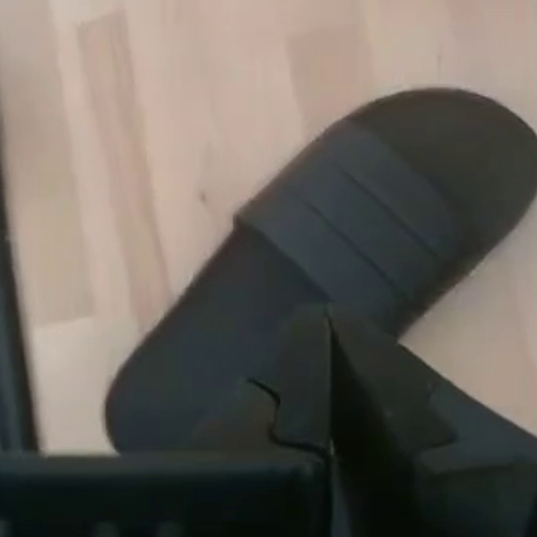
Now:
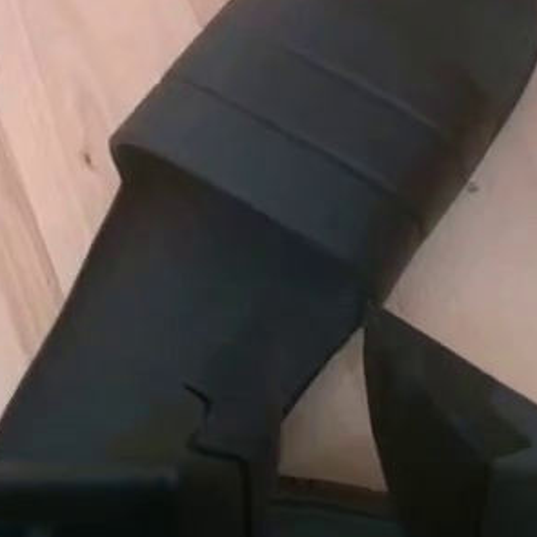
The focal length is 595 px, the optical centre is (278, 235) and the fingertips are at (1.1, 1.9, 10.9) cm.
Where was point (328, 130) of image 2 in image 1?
[375, 247]
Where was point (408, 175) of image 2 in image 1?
[418, 287]
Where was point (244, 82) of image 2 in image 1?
[327, 199]
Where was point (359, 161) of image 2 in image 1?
[391, 273]
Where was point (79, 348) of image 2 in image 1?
[185, 337]
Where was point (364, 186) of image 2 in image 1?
[390, 289]
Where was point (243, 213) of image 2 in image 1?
[308, 284]
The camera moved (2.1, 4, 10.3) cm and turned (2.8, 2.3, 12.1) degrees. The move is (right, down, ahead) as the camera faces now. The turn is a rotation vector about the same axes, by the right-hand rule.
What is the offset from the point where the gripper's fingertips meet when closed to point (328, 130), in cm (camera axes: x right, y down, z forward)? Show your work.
Same point in image 1: (375, 247)
Lens distortion: small
Without the rotation = (375, 247) rotated by (-2.8, -2.3, -12.1) degrees = (354, 258)
Parallax in y = 258 − 130 = 128 px
Pixels from centre = 258 − 235 = 23 px
Depth = (focal length × move down − pixels from centre × move ahead) ÷ parallax = (595 × 4 − 23 × 10.3) ÷ 128 = (2380 − 236.9) ÷ 128 = 2143.1 ÷ 128 = 16.7 cm
Right of the camera = (x − centre x) × depth ÷ focal length = (328 − 278) × 16.7 ÷ 595 = 1.4 cm
Down from the camera = (y − centre y) × depth ÷ focal length = (130 − 235) × 16.7 ÷ 595 = -2.9 cm
Offset = (right, down, depth) − fingertips = (1.4, -2.9, 16.7) − (1.1, 1.9, 10.9) = (0.3, -4.8, 5.8) cm
Between the fingers? no
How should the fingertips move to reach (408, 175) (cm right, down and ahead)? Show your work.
Same point in image 1: (418, 287)
Lens distortion: small
Without the rotation = (418, 287) rotated by (-2.8, -2.3, -12.1) degrees = (404, 288)
Parallax in y = 288 − 175 = 113 px
Pixels from centre = 288 − 235 = 53 px
Depth = (focal length × move down − pixels from centre × move ahead) ÷ parallax = (595 × 4 − 53 × 10.3) ÷ 113 = (2380 − 545.9) ÷ 113 = 1834.1 ÷ 113 = 16.2 cm
Right of the camera = (x − centre x) × depth ÷ focal length = (408 − 278) × 16.2 ÷ 595 = 3.5 cm
Down from the camera = (y − centre y) × depth ÷ focal length = (175 − 235) × 16.2 ÷ 595 = -1.6 cm
Offset = (right, down, depth) − fingertips = (3.5, -1.6, 16.2) − (1.1, 1.9, 10.9) = (2.4, -3.5, 5.3) cm
Between the fingers? no
